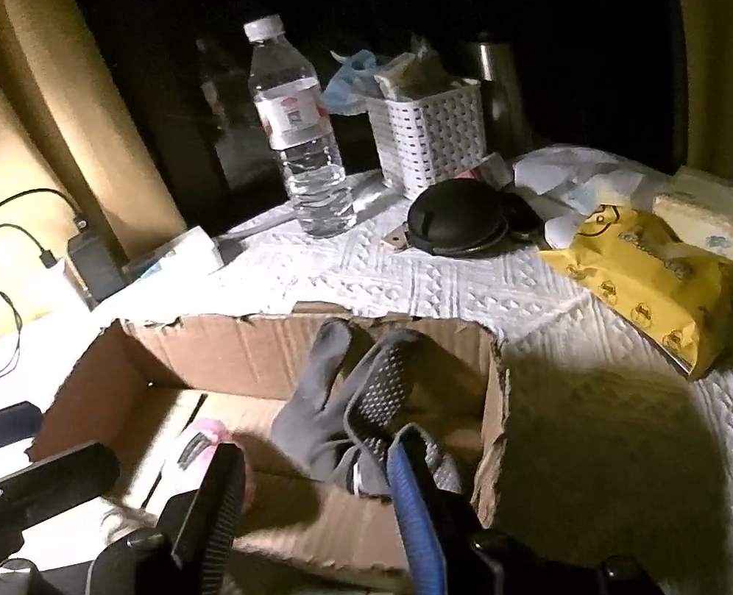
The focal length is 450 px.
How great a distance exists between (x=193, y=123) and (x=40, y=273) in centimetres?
24.3

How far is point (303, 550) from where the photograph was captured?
0.672ft

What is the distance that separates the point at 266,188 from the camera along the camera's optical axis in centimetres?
57.8

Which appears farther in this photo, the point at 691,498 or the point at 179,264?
the point at 179,264

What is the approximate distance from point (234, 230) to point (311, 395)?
0.313 m

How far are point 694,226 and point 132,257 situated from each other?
1.751 ft

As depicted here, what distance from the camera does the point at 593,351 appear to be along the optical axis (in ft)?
0.902

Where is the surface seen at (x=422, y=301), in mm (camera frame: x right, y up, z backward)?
(43, -3, -348)

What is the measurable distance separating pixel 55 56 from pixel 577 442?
1.584 feet

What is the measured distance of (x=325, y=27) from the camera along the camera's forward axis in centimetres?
46.1

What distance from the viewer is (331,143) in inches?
15.94

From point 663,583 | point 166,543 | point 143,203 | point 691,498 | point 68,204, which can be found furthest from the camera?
point 143,203

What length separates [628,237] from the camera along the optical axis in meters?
0.270

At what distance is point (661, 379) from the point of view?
0.803 ft

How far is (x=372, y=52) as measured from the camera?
1.509ft

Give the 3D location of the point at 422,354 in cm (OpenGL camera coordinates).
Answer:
(2.9, -3.0, -23.5)

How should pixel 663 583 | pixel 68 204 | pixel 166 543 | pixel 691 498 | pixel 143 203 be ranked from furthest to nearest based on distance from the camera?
1. pixel 143 203
2. pixel 68 204
3. pixel 691 498
4. pixel 663 583
5. pixel 166 543

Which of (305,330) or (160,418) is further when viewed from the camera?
(160,418)

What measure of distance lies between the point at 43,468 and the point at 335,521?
0.153m

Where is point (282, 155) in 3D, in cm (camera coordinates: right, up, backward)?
(-7.5, 13.3, -40.2)

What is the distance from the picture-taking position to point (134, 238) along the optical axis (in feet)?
1.452

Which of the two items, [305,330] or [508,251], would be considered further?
[508,251]

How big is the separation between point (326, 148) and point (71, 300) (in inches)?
11.19
